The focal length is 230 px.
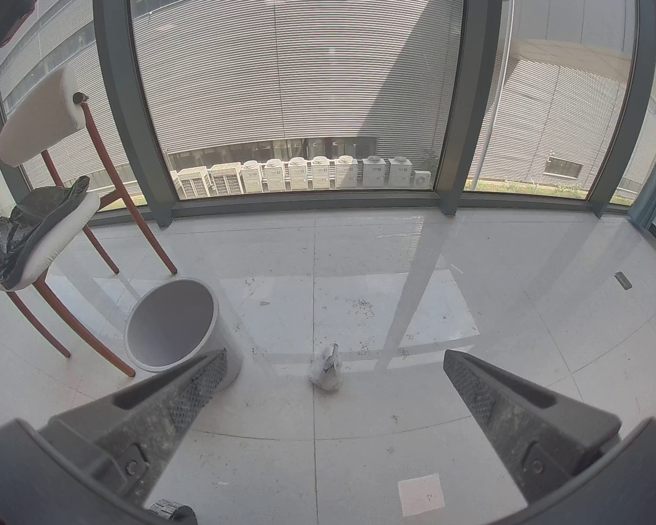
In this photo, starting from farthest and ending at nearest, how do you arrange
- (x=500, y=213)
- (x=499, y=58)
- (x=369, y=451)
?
(x=500, y=213)
(x=499, y=58)
(x=369, y=451)

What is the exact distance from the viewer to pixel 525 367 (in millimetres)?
499

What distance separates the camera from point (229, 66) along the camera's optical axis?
27.13 inches

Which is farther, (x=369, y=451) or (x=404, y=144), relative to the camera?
(x=404, y=144)

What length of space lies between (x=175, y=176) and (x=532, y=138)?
1.92 m

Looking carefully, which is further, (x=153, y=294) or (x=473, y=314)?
(x=473, y=314)

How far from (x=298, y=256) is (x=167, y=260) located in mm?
517

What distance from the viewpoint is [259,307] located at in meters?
0.73

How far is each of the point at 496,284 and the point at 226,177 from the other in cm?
128.7

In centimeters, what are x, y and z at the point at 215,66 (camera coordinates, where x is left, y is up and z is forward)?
(47.1, 77.9, 68.2)

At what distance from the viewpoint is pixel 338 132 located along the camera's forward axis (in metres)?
0.91

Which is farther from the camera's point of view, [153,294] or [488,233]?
[488,233]

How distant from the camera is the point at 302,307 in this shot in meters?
0.73

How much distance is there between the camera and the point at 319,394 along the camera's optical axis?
541mm

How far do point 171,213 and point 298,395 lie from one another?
111.7 cm

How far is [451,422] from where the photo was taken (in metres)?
0.45

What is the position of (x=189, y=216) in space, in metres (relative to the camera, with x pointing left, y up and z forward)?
(0.752, 0.236, 1.113)

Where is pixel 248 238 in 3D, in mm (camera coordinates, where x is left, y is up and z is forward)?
(347, 101, 970)

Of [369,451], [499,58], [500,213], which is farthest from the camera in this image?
[500,213]

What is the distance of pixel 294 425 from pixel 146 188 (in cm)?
114.4

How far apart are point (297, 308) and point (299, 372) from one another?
203 mm

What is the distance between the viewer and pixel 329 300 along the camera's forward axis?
0.74m

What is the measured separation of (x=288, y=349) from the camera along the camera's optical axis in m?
0.63
